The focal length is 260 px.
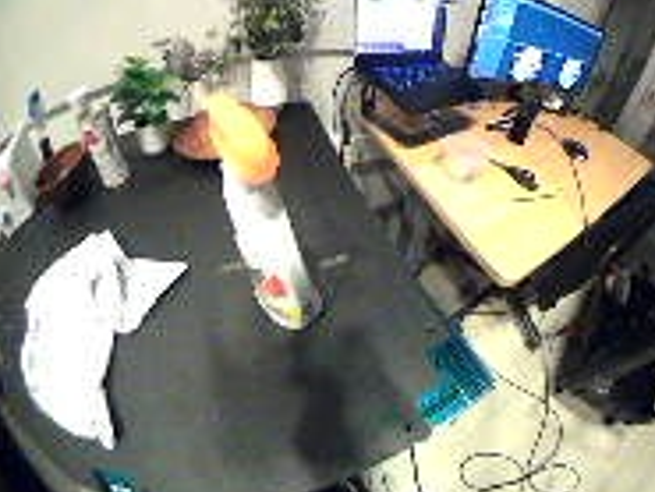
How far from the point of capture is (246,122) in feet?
0.563

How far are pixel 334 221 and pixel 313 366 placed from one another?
0.797ft

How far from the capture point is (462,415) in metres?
0.883

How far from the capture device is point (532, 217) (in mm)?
462

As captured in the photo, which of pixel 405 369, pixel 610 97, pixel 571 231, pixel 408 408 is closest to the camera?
pixel 408 408

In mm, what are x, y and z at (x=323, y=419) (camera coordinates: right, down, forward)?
(-18, 202, 299)

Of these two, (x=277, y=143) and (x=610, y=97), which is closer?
(x=277, y=143)

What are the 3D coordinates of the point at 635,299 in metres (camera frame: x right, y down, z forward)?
(1.437, 0.390, 0.737)

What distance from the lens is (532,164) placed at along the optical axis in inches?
22.89

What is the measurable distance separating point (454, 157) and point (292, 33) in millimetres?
519

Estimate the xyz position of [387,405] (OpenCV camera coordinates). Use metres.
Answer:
(0.057, 0.193, 0.301)

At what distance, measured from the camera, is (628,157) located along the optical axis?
2.002 ft

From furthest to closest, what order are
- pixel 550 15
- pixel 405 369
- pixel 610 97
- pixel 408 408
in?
pixel 610 97 > pixel 550 15 > pixel 405 369 > pixel 408 408

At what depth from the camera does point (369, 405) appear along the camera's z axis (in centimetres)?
30.4

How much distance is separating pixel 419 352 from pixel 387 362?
0.044 metres

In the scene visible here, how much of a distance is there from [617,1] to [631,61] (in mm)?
439

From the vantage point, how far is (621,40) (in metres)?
0.591

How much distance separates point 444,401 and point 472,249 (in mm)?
269

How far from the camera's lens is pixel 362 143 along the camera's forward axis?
40.75 inches

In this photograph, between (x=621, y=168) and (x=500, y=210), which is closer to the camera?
(x=500, y=210)

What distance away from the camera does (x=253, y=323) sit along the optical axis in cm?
37.9

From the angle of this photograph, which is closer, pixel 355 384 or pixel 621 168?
pixel 355 384

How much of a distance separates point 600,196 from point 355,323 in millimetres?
759
